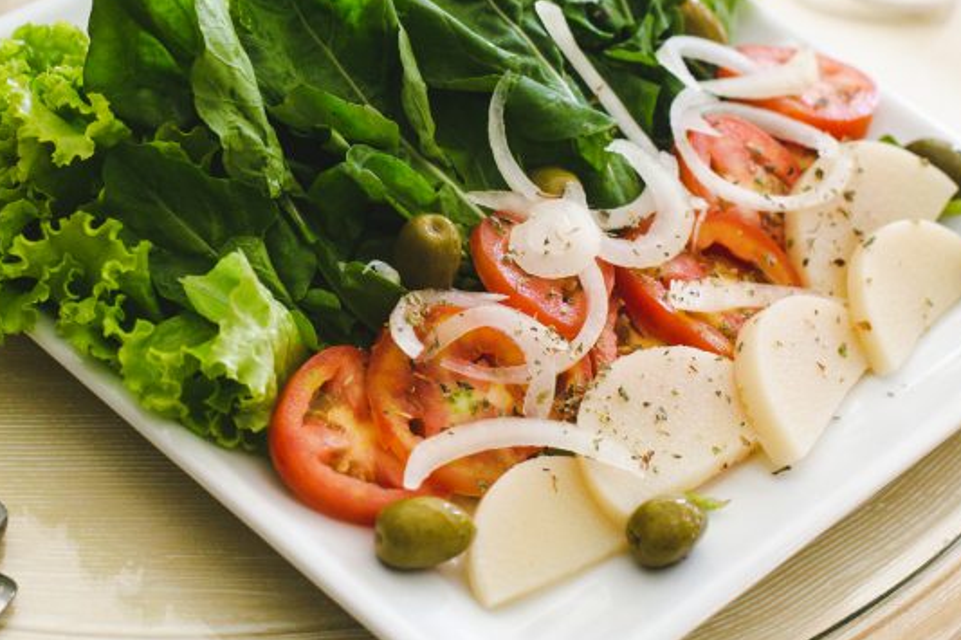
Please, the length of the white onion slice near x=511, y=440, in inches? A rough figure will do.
about 2 in

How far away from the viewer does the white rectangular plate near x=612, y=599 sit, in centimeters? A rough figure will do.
about 70 cm

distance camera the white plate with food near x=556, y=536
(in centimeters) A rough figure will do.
about 71 cm

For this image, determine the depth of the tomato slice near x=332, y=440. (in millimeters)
about 723 mm

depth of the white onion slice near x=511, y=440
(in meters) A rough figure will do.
about 0.72 m

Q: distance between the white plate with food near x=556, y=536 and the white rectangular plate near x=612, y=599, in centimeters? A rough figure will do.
about 2 cm

